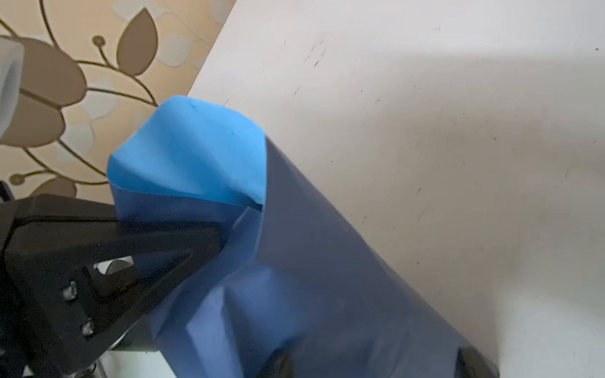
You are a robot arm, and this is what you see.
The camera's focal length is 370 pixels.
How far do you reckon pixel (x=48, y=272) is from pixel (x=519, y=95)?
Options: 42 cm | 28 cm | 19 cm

28 cm

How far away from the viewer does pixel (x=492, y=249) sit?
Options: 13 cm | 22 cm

22 cm

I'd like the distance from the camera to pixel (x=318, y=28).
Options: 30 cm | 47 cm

47 cm

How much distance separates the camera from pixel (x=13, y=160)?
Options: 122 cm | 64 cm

64 cm

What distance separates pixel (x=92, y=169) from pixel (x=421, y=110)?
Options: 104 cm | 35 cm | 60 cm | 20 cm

60 cm

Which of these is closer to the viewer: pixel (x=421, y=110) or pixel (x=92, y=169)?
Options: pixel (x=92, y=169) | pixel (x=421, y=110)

pixel (x=421, y=110)

